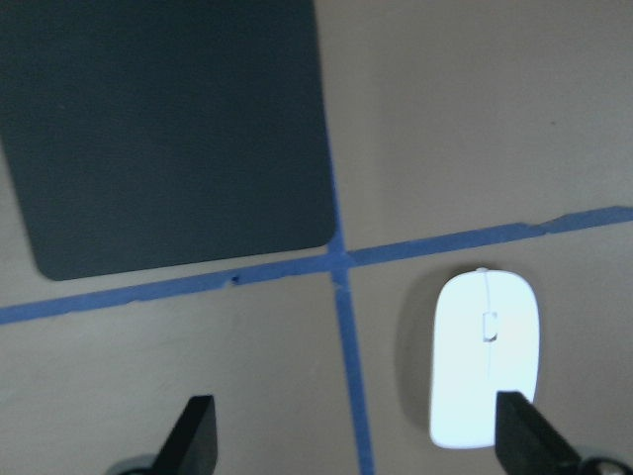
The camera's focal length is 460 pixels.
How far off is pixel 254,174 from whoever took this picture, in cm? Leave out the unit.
23.8
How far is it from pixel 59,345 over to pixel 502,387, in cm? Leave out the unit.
25.1
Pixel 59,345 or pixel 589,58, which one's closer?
pixel 589,58
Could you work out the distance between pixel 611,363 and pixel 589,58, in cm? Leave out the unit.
17.9
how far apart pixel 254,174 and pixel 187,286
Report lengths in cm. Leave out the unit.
7.4
